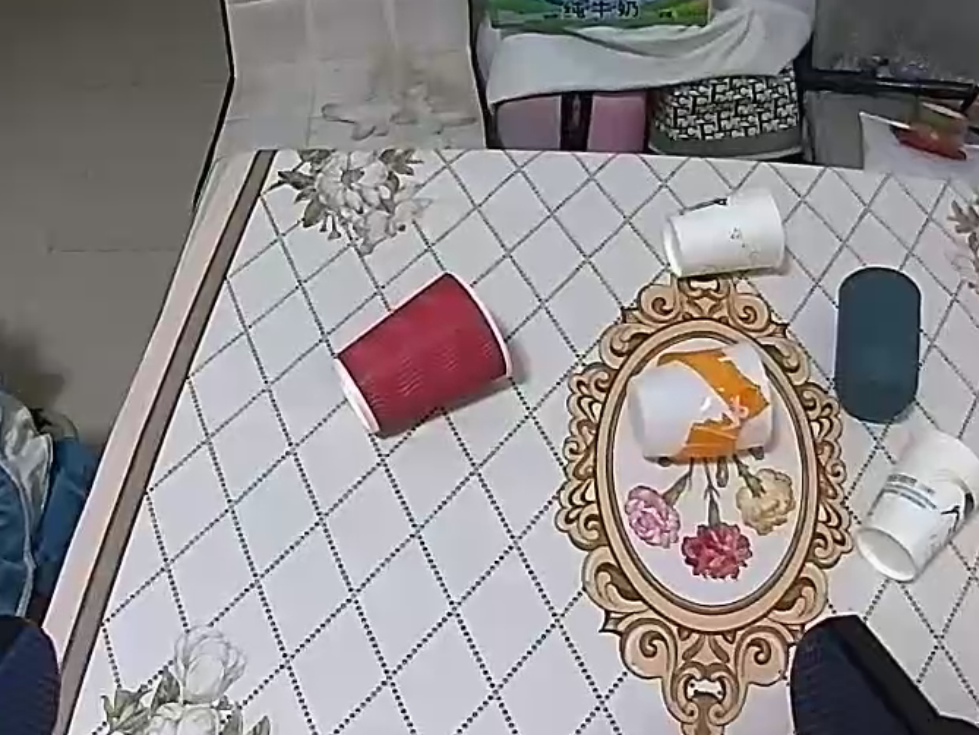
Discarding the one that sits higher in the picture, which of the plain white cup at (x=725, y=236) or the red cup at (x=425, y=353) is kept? The red cup
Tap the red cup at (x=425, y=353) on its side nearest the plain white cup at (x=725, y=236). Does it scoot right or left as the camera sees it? Left
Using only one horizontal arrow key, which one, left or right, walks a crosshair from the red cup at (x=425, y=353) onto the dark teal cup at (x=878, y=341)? Right
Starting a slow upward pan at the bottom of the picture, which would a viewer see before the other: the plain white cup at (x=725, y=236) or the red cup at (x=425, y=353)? The red cup
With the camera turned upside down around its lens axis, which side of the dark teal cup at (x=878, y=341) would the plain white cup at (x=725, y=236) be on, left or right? Right
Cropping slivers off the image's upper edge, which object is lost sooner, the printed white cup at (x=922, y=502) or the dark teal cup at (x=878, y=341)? The dark teal cup
